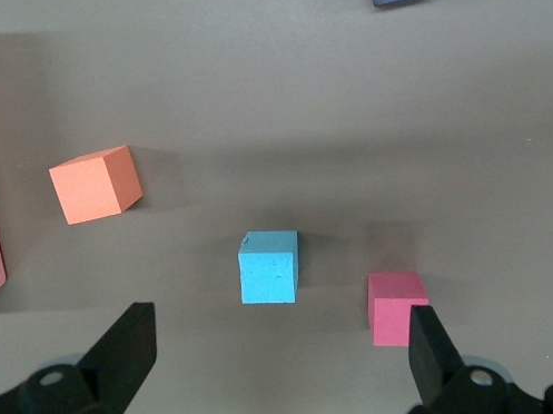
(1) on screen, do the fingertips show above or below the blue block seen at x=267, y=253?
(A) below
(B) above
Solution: A
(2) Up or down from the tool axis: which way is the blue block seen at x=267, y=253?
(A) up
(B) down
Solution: B
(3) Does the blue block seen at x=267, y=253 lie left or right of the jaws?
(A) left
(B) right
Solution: A
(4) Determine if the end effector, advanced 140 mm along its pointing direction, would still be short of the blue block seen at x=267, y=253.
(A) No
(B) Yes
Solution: B
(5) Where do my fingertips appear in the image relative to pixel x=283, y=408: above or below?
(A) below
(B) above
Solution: B
